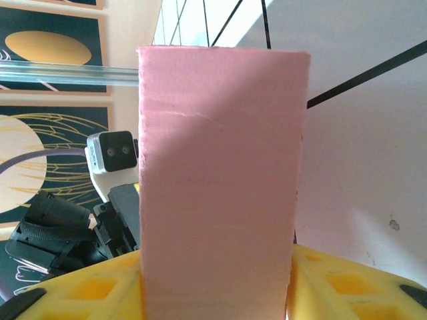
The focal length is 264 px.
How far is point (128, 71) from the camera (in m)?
0.784
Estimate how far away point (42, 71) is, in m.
0.712
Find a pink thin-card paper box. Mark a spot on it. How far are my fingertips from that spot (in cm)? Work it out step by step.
Where the fingertips would meet: pixel (218, 260), depth ≈ 9.3 cm
Pink thin-card paper box: pixel (219, 173), depth ≈ 6.8 cm
Forward = object depth − fingertip depth = 6.8 − 9.3 = -2.5 cm
Right of the fingertips ≈ 0.0 cm
Down from the fingertips ≈ -3.1 cm
Straight-line distance = √(forward² + right² + down²) = √((-2.5)² + 0.0² + (-3.1)²) = 4.0 cm
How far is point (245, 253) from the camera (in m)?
0.072
